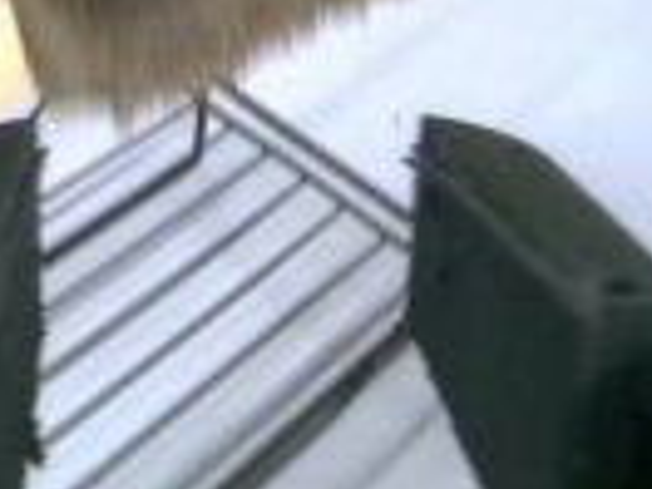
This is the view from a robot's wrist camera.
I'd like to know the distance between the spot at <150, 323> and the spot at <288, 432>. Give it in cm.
roughly 6cm

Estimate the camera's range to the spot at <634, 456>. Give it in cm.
I'd estimate 8cm.

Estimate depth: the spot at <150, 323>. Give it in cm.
Roughly 37cm from the viewpoint.

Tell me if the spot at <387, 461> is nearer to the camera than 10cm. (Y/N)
N.

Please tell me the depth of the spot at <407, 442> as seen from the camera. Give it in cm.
The depth is 36cm.

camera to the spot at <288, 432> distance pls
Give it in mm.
The camera is 355mm from the spot at <288, 432>.

